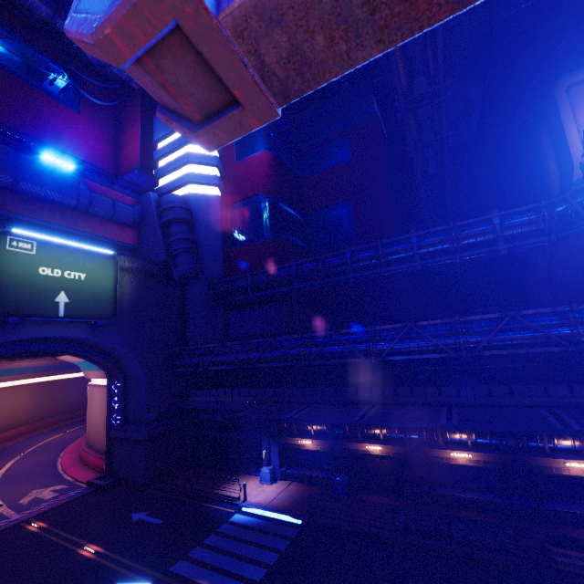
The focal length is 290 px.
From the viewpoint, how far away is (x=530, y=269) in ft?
76.8

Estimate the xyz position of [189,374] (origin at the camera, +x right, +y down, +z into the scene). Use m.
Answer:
(-9.76, 7.85, 27.77)

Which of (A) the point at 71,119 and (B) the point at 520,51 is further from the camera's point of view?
(B) the point at 520,51

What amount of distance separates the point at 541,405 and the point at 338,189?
28.6m

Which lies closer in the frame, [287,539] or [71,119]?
[287,539]

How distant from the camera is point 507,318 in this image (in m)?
15.2

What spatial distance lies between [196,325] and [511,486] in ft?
87.8

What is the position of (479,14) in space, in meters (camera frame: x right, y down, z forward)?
(27.51, -40.77, 42.84)

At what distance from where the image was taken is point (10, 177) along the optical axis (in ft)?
67.4

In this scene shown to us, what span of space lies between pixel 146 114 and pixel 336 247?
29539 mm

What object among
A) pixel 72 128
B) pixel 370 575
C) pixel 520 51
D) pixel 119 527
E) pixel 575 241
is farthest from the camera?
pixel 520 51

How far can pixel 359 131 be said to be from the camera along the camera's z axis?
116ft

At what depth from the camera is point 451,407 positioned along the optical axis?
17.2m

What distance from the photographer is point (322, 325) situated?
1334 inches

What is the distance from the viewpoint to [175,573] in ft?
45.3

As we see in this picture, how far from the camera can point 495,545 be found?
13.1 meters

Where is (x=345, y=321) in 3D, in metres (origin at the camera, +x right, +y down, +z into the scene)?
(5.96, 3.31, 32.59)

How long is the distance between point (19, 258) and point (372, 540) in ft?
86.3

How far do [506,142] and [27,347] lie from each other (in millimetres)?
62114

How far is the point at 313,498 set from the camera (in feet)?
62.4

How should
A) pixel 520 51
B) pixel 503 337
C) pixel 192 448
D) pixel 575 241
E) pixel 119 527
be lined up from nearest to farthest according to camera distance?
pixel 503 337, pixel 119 527, pixel 575 241, pixel 192 448, pixel 520 51

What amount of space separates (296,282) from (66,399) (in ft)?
181

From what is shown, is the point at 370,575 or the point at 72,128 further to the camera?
the point at 72,128
